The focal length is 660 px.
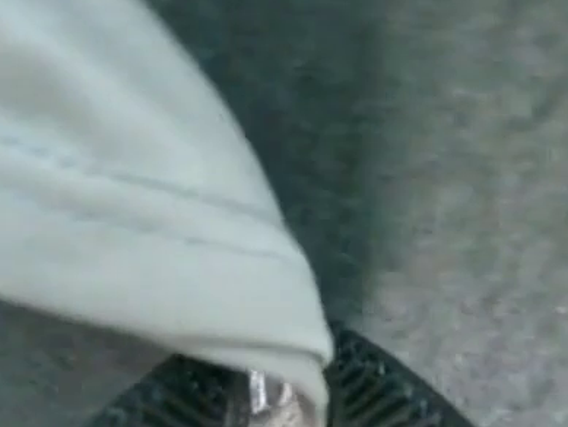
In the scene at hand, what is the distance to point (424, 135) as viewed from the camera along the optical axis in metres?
0.106

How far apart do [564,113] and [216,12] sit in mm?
57

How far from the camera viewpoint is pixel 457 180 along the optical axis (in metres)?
0.109

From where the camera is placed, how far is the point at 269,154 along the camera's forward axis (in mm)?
114

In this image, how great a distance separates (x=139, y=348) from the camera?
0.435 ft

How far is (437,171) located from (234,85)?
36mm

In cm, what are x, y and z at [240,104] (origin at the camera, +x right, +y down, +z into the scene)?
(-0.7, -1.8, 11.1)

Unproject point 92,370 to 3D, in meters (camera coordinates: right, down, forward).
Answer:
(-0.038, 0.032, 0.135)

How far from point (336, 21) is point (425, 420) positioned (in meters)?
0.062

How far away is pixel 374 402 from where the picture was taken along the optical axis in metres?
0.101

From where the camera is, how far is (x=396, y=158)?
0.356 ft

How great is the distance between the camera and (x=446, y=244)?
114 mm

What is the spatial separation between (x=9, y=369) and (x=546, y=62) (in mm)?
116

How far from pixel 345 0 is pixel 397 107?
0.018 metres

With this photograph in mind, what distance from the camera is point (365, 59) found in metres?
0.105

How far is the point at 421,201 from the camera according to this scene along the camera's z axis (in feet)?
0.364

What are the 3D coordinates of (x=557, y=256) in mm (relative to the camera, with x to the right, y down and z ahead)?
(48, 8, 113)
